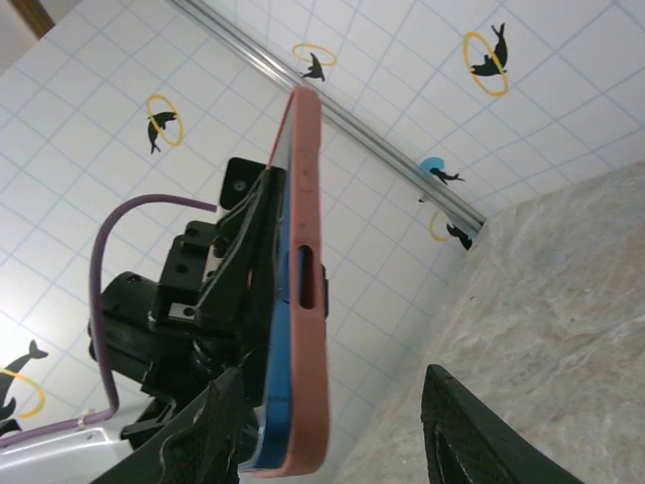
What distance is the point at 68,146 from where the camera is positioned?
744 millimetres

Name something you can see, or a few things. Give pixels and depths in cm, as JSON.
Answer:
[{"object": "blue phone", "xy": [274, 403], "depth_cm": 9.9}]

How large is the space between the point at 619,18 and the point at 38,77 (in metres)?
0.929

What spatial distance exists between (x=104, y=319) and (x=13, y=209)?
60.7 centimetres

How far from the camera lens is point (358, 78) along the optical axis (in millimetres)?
742

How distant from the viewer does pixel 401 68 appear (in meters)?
0.658

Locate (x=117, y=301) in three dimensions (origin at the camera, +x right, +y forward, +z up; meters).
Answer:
(-0.150, 0.281, -0.043)

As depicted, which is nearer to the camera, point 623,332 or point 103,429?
point 103,429

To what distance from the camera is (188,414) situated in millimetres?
68

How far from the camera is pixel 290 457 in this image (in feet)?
0.321

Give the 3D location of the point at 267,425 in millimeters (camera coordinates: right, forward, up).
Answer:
(-15, 97, -45)

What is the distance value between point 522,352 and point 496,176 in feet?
1.248

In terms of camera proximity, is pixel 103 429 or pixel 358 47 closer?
pixel 103 429

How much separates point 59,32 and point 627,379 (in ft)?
3.424

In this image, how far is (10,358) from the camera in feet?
2.228

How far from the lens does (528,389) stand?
43.8 centimetres

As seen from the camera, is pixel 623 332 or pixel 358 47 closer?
pixel 623 332

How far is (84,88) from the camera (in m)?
0.764
